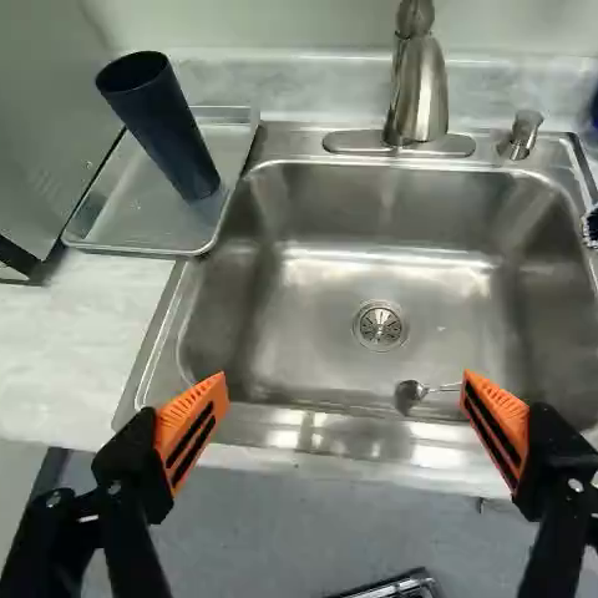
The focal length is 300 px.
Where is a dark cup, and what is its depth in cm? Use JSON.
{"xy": [165, 136], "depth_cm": 37.9}
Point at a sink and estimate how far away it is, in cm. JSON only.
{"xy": [307, 300], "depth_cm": 63.4}
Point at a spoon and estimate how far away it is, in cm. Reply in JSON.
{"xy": [411, 396], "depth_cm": 54.0}
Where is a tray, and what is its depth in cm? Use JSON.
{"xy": [132, 206], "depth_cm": 47.8}
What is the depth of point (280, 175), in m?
0.534
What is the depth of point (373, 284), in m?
0.648
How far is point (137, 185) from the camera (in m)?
0.499
